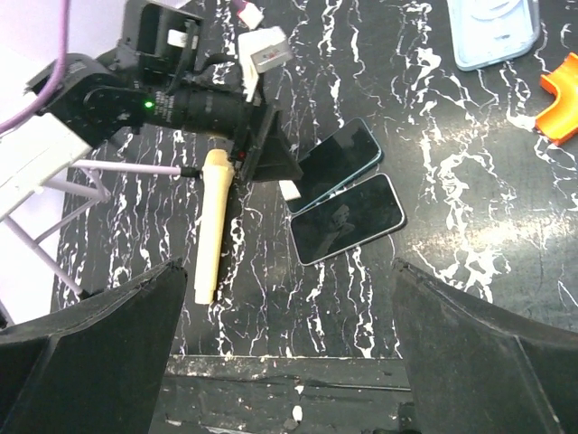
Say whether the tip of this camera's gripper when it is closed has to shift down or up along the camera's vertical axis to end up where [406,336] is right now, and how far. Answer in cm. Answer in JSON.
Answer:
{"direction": "down", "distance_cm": 2.2}

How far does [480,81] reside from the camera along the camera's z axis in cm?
39.8

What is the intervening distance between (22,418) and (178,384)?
0.55 metres

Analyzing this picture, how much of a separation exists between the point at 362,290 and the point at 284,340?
125mm

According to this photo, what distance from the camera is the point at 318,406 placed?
42.3cm

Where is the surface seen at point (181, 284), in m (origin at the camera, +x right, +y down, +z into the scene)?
(-0.045, 0.026, 0.147)

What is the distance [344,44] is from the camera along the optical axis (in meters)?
0.51

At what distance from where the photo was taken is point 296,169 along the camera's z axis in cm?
45.0

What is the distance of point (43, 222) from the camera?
83.5 cm

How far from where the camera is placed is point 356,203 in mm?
441

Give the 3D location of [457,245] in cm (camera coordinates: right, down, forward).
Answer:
(17.9, 2.7, 37.7)

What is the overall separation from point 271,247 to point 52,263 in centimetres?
42.3

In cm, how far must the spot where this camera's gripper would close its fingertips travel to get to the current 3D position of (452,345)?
7.3

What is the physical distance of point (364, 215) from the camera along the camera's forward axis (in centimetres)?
43.2

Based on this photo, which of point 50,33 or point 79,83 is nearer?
point 79,83

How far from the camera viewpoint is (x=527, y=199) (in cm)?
35.1

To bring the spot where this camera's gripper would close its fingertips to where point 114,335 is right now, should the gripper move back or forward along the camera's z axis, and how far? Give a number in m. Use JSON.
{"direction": "back", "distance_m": 0.060}

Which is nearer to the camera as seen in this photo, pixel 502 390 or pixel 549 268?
pixel 502 390

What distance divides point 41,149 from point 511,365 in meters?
0.37

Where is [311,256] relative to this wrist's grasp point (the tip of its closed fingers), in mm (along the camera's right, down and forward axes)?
(29, 27, 311)

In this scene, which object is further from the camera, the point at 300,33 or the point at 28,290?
the point at 28,290

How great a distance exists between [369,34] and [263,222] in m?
0.30

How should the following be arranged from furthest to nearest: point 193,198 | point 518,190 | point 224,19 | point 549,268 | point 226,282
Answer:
1. point 224,19
2. point 193,198
3. point 226,282
4. point 518,190
5. point 549,268

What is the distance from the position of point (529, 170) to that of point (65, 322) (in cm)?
40.9

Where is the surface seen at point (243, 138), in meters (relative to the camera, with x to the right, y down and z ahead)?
(-0.052, -0.092, 0.399)

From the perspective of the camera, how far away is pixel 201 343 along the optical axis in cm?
53.4

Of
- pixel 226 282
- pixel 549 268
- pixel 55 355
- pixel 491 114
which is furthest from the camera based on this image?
pixel 226 282
